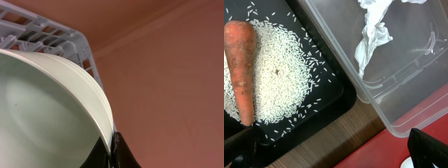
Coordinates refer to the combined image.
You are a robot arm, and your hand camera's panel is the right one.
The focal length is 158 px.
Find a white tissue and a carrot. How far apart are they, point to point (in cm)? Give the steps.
White tissue: pixel (374, 27), depth ≈ 20.1 cm
Carrot: pixel (241, 66), depth ≈ 19.8 cm
Offset in the image plane ≈ 17.6 cm
Depth offset = 20.1 - 19.8 = 0.3 cm
Distance = sqrt(offset in the image plane^2 + depth offset^2) = sqrt(17.6^2 + 0.3^2) = 17.6 cm
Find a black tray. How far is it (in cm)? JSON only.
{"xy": [338, 98], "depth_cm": 25.8}
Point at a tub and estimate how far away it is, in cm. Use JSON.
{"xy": [410, 80], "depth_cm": 27.2}
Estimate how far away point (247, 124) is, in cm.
22.8
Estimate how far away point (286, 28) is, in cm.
22.5
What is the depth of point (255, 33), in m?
0.20
